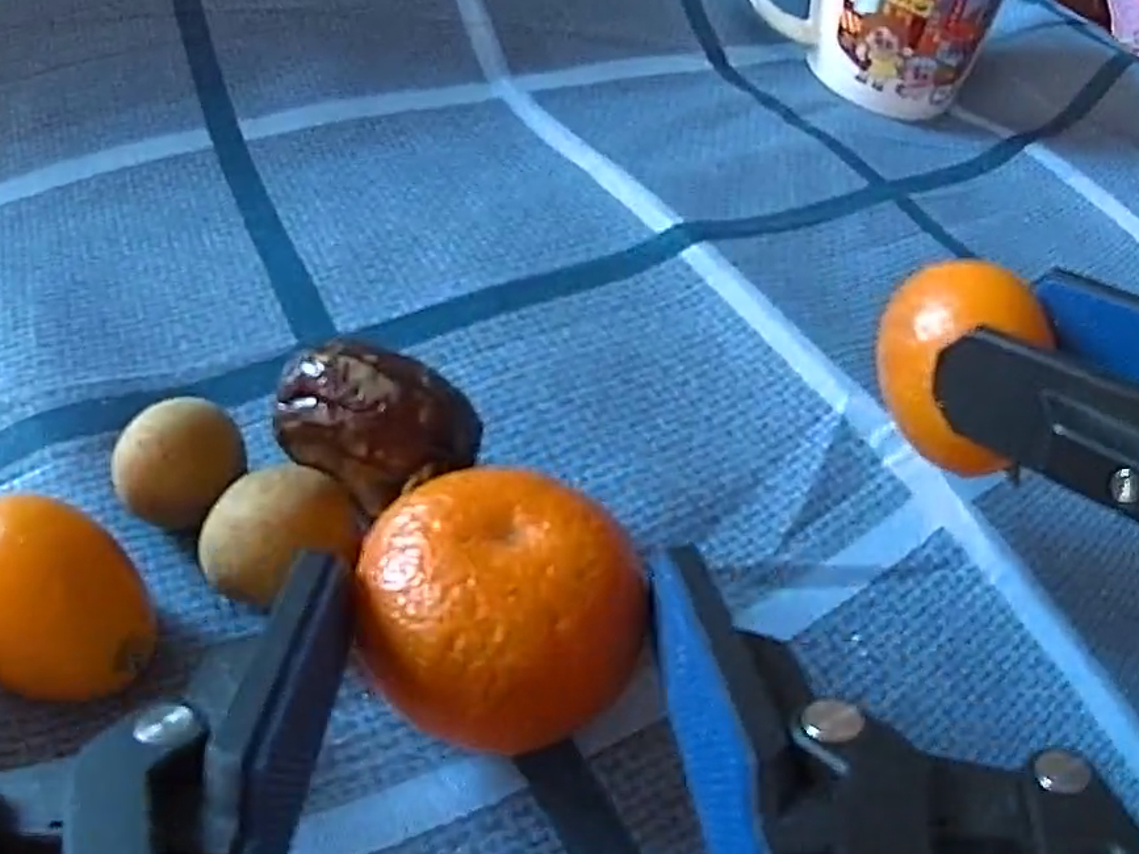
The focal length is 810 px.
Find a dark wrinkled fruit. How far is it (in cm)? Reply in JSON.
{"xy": [377, 419], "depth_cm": 13.4}
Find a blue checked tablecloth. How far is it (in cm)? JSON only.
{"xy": [388, 124], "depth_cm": 26.1}
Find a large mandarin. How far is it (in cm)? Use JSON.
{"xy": [502, 605], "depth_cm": 10.7}
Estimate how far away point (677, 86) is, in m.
0.303
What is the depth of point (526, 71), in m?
0.291
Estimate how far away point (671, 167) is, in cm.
25.5
